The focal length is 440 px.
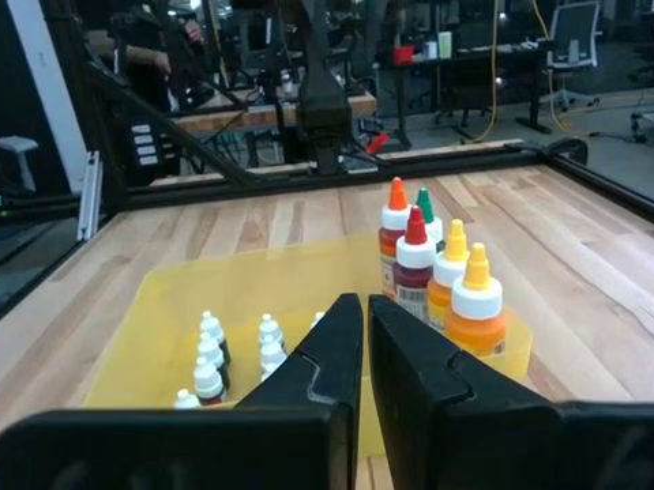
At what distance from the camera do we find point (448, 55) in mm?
4048

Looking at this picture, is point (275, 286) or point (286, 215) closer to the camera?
point (275, 286)

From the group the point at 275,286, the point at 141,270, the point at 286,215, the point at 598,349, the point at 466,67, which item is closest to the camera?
the point at 598,349

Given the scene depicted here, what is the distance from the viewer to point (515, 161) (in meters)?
0.753

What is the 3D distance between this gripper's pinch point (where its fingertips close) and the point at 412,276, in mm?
202

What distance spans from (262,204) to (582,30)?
475.6 cm

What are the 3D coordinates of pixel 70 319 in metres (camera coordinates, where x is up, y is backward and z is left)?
(-0.076, -0.452, 0.262)

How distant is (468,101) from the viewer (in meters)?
4.464

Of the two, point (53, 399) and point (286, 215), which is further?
point (286, 215)

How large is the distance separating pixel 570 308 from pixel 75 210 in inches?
29.78

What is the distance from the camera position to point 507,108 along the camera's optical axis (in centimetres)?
471.2

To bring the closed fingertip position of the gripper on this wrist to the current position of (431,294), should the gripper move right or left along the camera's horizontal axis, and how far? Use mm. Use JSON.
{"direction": "right", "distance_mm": 57}

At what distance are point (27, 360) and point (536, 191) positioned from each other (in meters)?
0.644

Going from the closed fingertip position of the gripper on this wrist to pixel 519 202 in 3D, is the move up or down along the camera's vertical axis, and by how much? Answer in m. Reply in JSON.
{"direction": "up", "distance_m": 0.077}

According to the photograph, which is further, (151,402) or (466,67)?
(466,67)

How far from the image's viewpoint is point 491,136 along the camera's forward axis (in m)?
4.143

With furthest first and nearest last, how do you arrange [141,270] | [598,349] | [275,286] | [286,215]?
[286,215] → [141,270] → [275,286] → [598,349]

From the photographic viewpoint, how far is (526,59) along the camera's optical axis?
4.298m

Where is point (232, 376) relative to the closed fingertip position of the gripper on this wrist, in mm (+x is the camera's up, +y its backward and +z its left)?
(-84, -237, 85)

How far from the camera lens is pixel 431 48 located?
4.088m

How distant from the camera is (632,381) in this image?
0.296 meters

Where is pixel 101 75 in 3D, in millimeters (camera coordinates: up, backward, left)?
(257, -669, 342)

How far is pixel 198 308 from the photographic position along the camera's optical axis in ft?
1.302

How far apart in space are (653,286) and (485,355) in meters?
0.254

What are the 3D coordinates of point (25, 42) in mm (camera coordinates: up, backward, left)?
(1347, -2934, 2009)

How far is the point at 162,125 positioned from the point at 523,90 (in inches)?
183.29

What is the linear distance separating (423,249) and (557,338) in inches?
5.71
